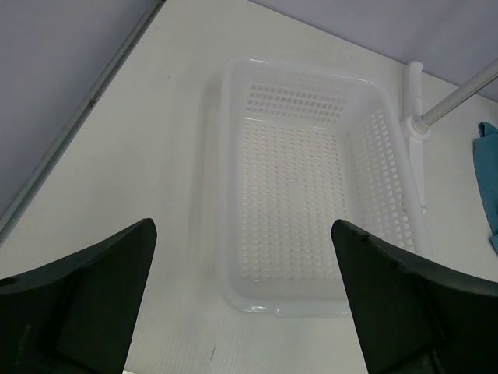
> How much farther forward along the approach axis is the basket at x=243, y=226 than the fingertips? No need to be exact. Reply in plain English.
Something like 16 centimeters.
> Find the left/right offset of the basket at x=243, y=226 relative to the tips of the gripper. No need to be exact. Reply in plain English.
Probably 1 centimeter to the left.
